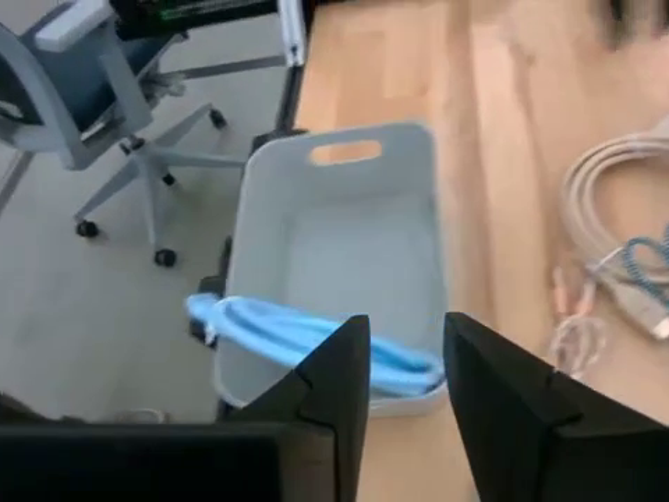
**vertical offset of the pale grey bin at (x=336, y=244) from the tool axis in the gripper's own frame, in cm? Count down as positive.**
7.1

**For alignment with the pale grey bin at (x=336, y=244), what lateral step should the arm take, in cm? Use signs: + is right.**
-3.3

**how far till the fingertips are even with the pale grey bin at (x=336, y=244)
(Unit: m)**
0.262

